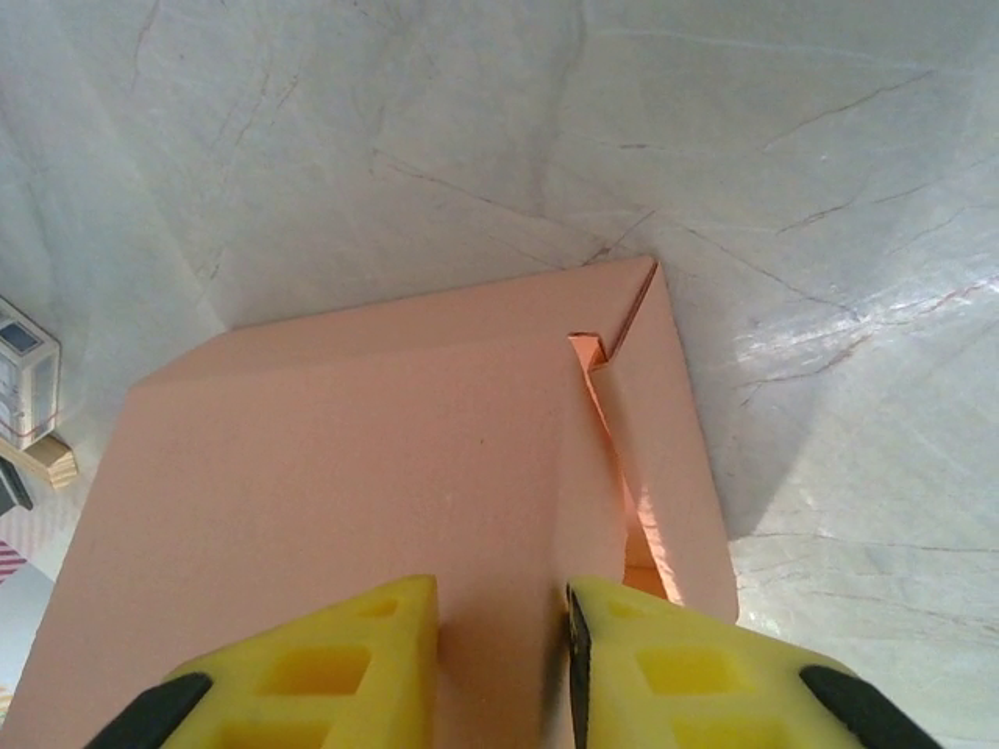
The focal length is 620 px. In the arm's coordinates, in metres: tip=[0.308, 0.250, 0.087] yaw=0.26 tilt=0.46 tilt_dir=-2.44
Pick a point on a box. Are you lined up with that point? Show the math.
Box: pixel (344, 468)
Where the gripper would land: (502, 607)
Offset right in the image ≈ -0.042 m
Offset up in the image ≈ -0.003 m
Image right, in the arm's axes = (cos(yaw), sin(yaw)) = (cos(0.26), sin(0.26)) = (0.966, 0.257)
Image up, in the arm's axes = (-sin(yaw), cos(yaw)) = (-0.257, 0.966)
Move = offset right × image right + offset up × image up = -0.042 × (0.966, 0.257) + (-0.003) × (-0.257, 0.966) = (-0.040, -0.014) m
Goal = tip + move = (0.308, 0.250) + (-0.040, -0.014) = (0.268, 0.236) m
Distance to move = √((-0.040)² + (-0.014)²) = 0.042 m
Lined up (within 0.02 m)? 0.042 ≥ 0.02, so no
